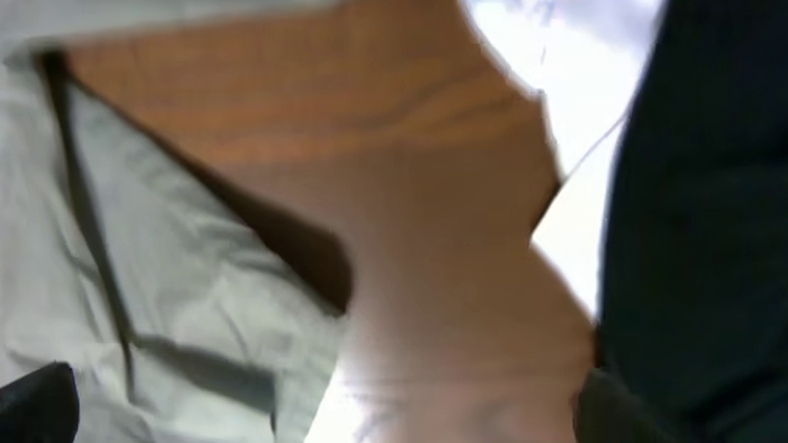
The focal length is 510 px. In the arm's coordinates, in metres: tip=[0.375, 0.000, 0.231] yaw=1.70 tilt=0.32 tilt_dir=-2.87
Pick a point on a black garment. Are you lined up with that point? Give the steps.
Black garment: pixel (735, 178)
Spot straight below the gripper: (345, 234)
Error right in the picture ≈ 0.214 m
Error up in the picture ≈ 0.041 m
Picture right, in the arm's axes = (cos(yaw), sin(yaw)) = (cos(1.70), sin(1.70)) = (-0.129, 0.992)
Picture up, in the arm's axes = (-sin(yaw), cos(yaw)) = (-0.992, -0.129)
Move = error right · picture right + error up · picture up = 0.214 · (-0.129, 0.992) + 0.041 · (-0.992, -0.129) = (-0.068, 0.207) m
Goal = tip + move = (0.375, 0.000) + (-0.068, 0.207) = (0.307, 0.207) m
Distance to move = √((-0.068)² + 0.207²) = 0.218 m
Lined up (within 0.02 m)? 0.218 ≥ 0.02, so no
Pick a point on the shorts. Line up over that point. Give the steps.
Shorts: pixel (17, 256)
Spot straight below the gripper: (345, 234)
Error right in the picture ≈ -0.230 m
Error up in the picture ≈ -0.019 m
Picture right, in the arm's axes = (cos(yaw), sin(yaw)) = (cos(1.70), sin(1.70)) = (-0.129, 0.992)
Picture up, in the arm's axes = (-sin(yaw), cos(yaw)) = (-0.992, -0.129)
Move = error right · picture right + error up · picture up = -0.230 · (-0.129, 0.992) + (-0.019) · (-0.992, -0.129) = (0.049, -0.226) m
Goal = tip + move = (0.375, 0.000) + (0.049, -0.226) = (0.424, -0.226) m
Distance to move = √(0.049² + (-0.226)²) = 0.231 m
Lined up already (within 0.02 m)? 0.231 ≥ 0.02, so no
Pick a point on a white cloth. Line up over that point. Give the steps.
White cloth: pixel (565, 38)
Spot straight below the gripper: (345, 234)
Error right in the picture ≈ 0.128 m
Error up in the picture ≈ 0.121 m
Picture right, in the arm's axes = (cos(yaw), sin(yaw)) = (cos(1.70), sin(1.70)) = (-0.129, 0.992)
Picture up, in the arm's axes = (-sin(yaw), cos(yaw)) = (-0.992, -0.129)
Move = error right · picture right + error up · picture up = 0.128 · (-0.129, 0.992) + 0.121 · (-0.992, -0.129) = (-0.137, 0.111) m
Goal = tip + move = (0.375, 0.000) + (-0.137, 0.111) = (0.238, 0.111) m
Distance to move = √((-0.137)² + 0.111²) = 0.176 m
Lined up already (within 0.02 m)? 0.176 ≥ 0.02, so no
